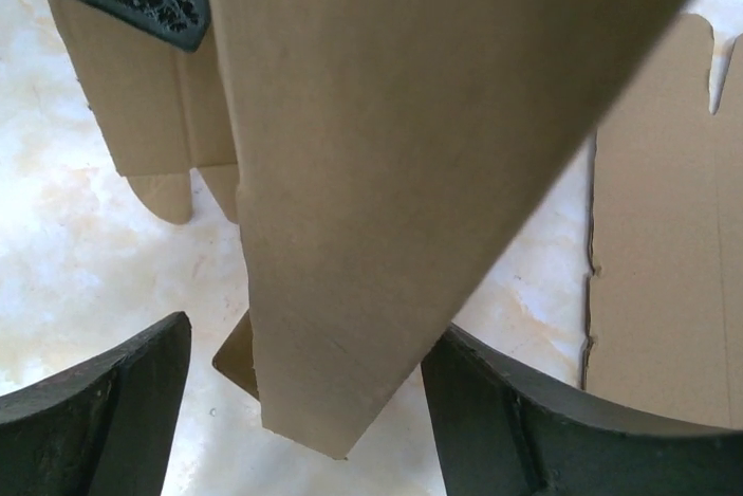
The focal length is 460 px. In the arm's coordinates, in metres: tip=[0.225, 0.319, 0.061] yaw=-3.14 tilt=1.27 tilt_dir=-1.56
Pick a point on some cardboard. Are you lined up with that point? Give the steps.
Cardboard: pixel (675, 354)
Where the gripper would land, going straight down: (306, 349)
Offset right in the picture ≈ 0.156 m
Offset up in the picture ≈ -0.002 m
Picture right, in the arm's axes = (cos(yaw), sin(yaw)) = (cos(-3.14), sin(-3.14)) = (-1.000, -0.002)
Picture up, in the arm's axes = (-sin(yaw), cos(yaw)) = (0.002, -1.000)
Move = offset right × picture right + offset up × picture up = 0.156 × (-1.000, -0.002) + (-0.002) × (0.002, -1.000) = (-0.156, 0.002) m
Goal = tip + move = (0.225, 0.319) + (-0.156, 0.002) = (0.069, 0.321) m
Distance to move = √((-0.156)² + 0.002²) = 0.156 m
Lined up (within 0.02 m)? 0.156 ≥ 0.02, so no
